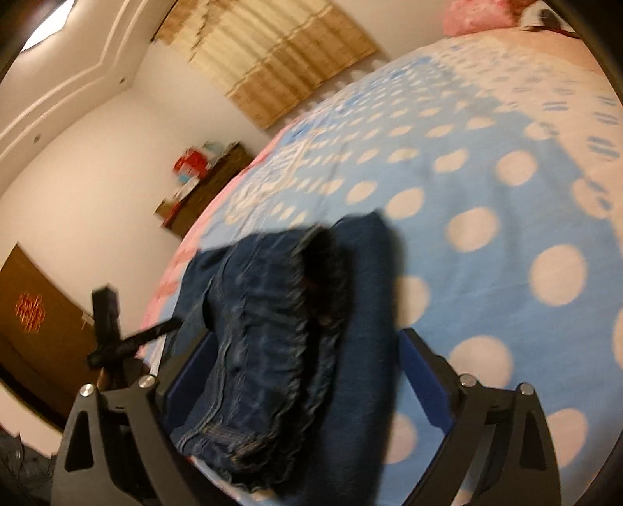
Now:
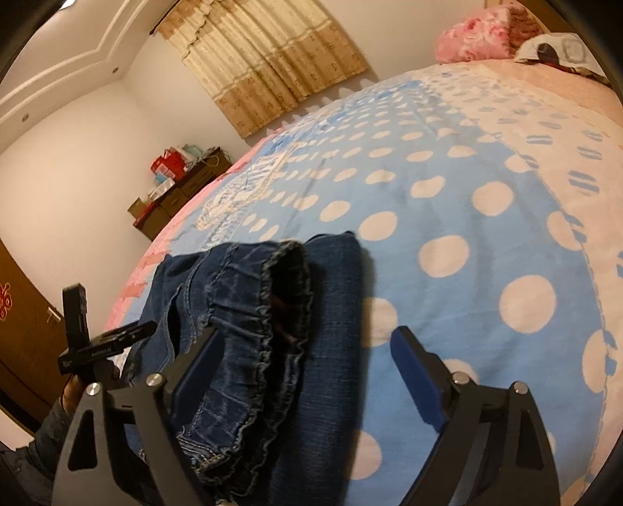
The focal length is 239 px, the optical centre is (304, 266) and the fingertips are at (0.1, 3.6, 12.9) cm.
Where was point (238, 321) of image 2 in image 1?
[272, 308]
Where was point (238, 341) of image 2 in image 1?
[273, 327]
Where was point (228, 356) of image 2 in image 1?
[264, 343]
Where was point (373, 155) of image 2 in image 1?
[393, 134]
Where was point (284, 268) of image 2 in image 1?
[313, 253]
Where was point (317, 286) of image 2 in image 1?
[349, 266]
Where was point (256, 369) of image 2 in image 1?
[291, 354]
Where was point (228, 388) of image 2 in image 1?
[265, 376]
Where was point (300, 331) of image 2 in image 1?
[336, 312]
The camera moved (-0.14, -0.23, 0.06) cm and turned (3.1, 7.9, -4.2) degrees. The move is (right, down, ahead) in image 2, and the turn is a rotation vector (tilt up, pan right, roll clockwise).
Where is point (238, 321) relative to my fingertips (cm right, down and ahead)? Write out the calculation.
Same point in image 1: (272, 308)
Lens distortion: small
Corrected for the turn = (272, 308) rotated by (-3.1, -7.9, 4.2) degrees = (233, 319)
Shift in x = 233 − 238 = -5 px, too small to triangulate
Estimated depth ≈ 13.3 cm
Right of the camera ≈ -3.8 cm
Down from the camera ≈ 3.2 cm
Offset = (right, down, depth) − fingertips = (-3.8, 3.2, 13.3) − (0.1, 3.6, 12.9) = (-3.9, -0.4, 0.4) cm
Is that point where the fingertips would close? maybe
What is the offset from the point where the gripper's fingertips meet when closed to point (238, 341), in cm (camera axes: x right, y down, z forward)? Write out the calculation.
Same point in image 1: (273, 327)
Lens distortion: small
Corrected for the turn = (273, 327) rotated by (-3.1, -7.9, 4.2) degrees = (233, 339)
Shift in x = 233 − 238 = -5 px, too small to triangulate
Estimated depth ≈ 13.2 cm
Right of the camera ≈ -3.9 cm
Down from the camera ≈ 4.4 cm
Offset = (right, down, depth) − fingertips = (-3.9, 4.4, 13.2) − (0.1, 3.6, 12.9) = (-4.0, 0.8, 0.3) cm
Is that point where the fingertips would close? maybe
